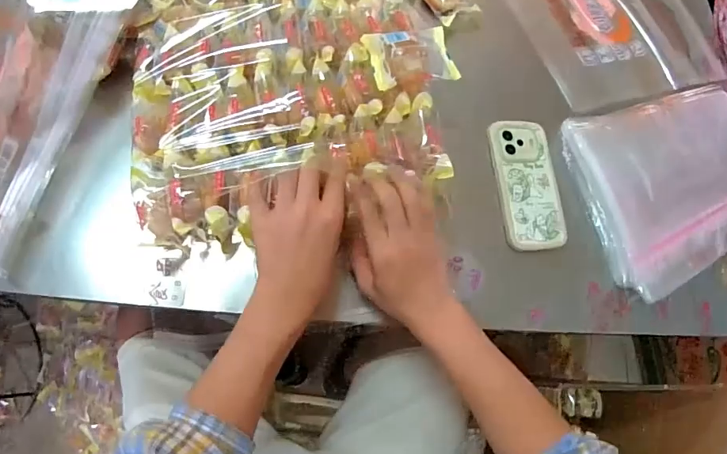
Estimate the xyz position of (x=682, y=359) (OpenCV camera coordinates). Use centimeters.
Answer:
(81.0, 31.6, 101.0)

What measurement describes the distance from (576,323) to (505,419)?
198mm

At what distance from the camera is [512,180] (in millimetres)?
586

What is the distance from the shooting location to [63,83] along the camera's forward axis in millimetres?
481

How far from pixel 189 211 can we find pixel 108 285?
13.4 cm

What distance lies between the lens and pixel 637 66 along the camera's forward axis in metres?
0.68

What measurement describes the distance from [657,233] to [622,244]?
0.199 ft

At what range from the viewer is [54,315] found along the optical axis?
1.05 meters

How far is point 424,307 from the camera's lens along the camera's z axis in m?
0.44

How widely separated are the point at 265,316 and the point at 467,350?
186 millimetres

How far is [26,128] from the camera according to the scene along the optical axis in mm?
481

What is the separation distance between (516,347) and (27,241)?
3.388ft

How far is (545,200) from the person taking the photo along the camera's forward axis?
58.7cm

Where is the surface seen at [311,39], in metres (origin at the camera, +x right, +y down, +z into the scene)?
(-0.062, -0.220, 0.538)

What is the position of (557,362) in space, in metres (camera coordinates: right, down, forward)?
(0.506, 0.346, 1.168)

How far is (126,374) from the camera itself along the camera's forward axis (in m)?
0.58

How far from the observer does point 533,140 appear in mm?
605
